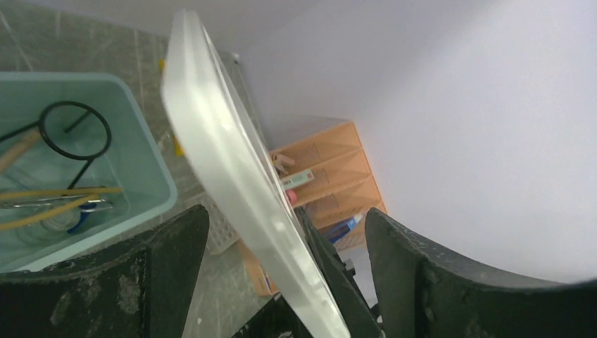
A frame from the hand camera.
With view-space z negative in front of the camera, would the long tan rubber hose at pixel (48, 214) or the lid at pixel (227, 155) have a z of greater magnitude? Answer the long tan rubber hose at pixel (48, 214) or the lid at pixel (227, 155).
the long tan rubber hose
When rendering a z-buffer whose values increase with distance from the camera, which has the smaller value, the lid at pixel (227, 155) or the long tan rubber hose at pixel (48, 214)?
the lid
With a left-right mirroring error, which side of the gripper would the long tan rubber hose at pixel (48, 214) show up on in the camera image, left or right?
right
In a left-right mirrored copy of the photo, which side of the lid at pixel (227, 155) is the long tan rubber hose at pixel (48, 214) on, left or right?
right
